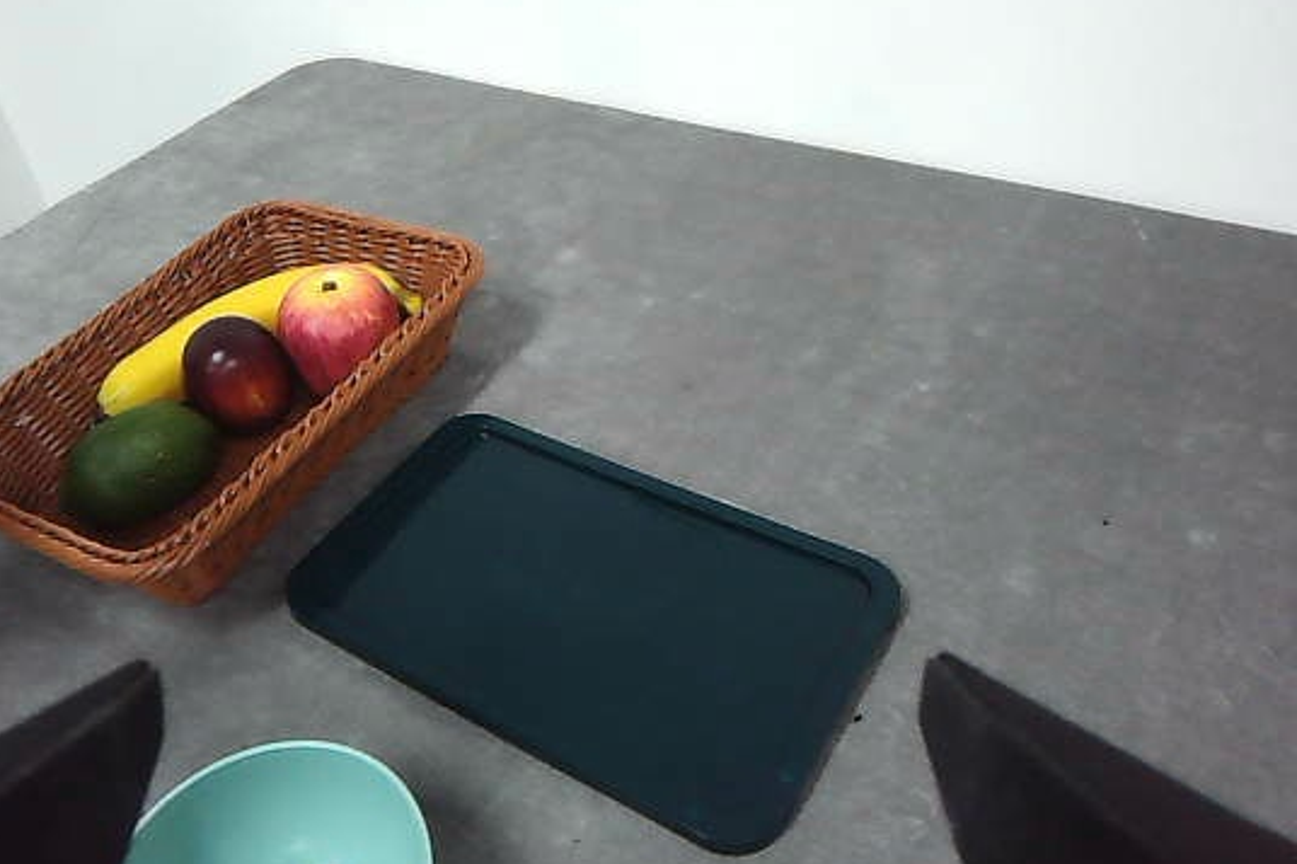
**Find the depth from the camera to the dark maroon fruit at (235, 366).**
approximately 594 millimeters

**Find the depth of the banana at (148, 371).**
approximately 623 millimeters

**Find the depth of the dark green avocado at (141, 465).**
approximately 566 millimeters

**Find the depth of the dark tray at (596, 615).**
approximately 509 millimeters

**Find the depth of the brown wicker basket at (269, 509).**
approximately 561 millimeters

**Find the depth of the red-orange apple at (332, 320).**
approximately 598 millimeters

